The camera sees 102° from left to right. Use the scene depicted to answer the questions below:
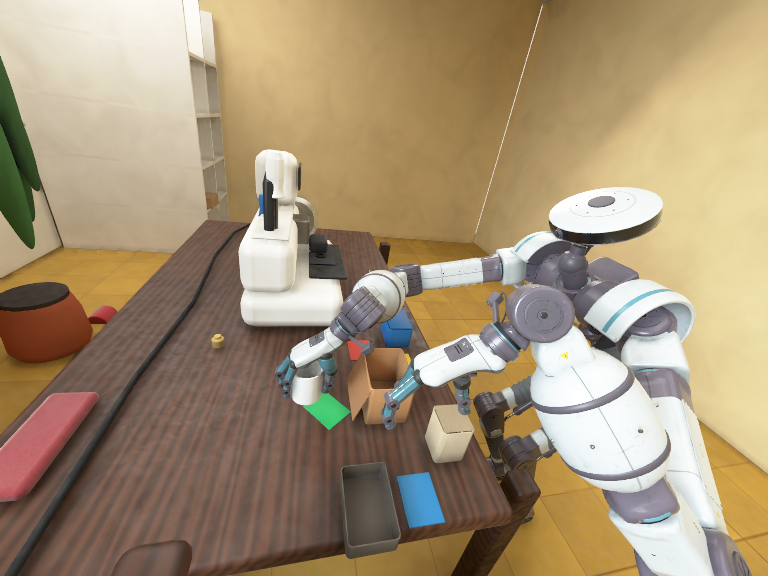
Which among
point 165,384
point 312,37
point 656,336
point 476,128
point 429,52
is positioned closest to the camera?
point 656,336

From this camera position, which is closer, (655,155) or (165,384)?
(165,384)

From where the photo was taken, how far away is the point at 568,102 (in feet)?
10.67

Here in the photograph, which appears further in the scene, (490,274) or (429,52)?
(429,52)

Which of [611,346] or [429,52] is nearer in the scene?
[611,346]

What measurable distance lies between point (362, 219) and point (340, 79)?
164.7cm

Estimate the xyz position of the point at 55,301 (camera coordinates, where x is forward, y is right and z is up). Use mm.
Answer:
(1694, -1787, -73)

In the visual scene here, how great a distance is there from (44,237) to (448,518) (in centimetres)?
384.6

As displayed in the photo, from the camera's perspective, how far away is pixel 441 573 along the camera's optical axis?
46.04 inches

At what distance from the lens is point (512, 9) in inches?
139.88

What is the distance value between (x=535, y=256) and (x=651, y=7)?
305.7 centimetres

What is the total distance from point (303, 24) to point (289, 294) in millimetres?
3540

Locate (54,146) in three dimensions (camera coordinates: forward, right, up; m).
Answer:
(2.548, -2.696, 1.158)

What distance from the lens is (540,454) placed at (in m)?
1.13

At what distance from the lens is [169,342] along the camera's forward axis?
3.246 ft

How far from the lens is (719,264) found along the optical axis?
2.03 m

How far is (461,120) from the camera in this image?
13.167 feet

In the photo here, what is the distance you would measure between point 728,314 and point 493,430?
1895 millimetres

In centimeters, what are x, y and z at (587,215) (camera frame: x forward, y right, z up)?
(79.3, 51.8, 18.5)

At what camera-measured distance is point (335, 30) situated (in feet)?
10.89

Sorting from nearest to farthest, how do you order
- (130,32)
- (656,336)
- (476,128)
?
(656,336) < (130,32) < (476,128)

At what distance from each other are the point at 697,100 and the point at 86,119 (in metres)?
4.59

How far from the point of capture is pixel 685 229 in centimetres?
221.7
